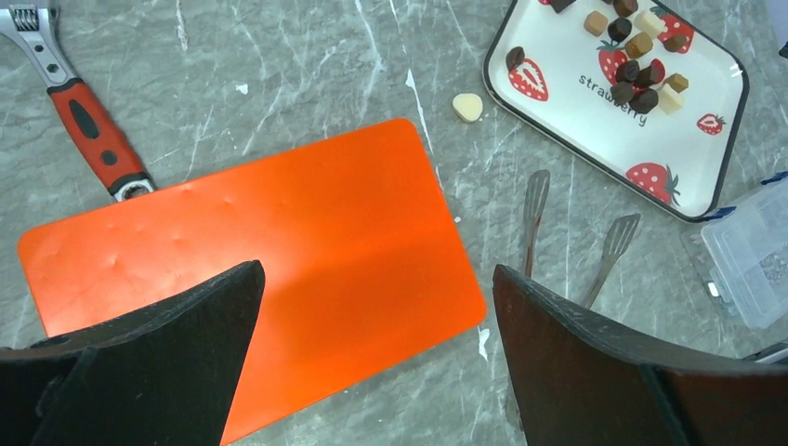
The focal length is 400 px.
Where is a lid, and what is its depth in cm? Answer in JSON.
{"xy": [745, 239], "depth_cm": 47.9}
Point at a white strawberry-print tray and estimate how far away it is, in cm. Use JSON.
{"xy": [663, 152], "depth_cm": 51.8}
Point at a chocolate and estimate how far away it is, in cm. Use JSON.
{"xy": [619, 28], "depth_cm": 51.4}
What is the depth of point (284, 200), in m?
0.329
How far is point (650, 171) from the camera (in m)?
0.509
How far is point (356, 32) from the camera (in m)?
0.439
